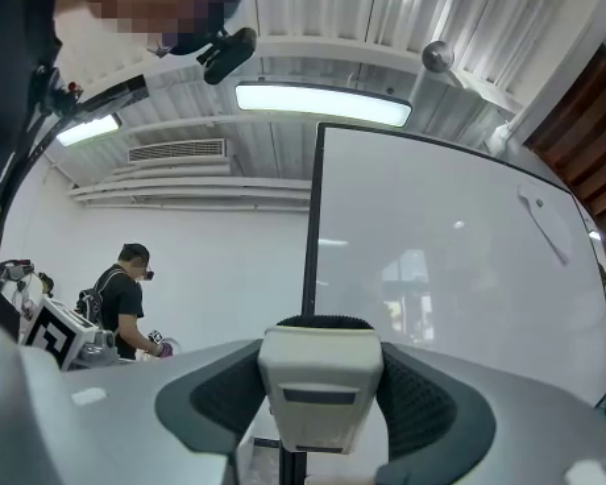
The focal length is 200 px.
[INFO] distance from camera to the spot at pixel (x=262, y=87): 1112mm
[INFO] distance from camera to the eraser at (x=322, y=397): 76mm
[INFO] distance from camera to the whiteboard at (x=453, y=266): 328mm
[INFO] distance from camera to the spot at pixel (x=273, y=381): 78mm
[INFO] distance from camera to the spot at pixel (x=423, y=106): 1293mm
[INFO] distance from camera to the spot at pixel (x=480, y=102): 1066mm
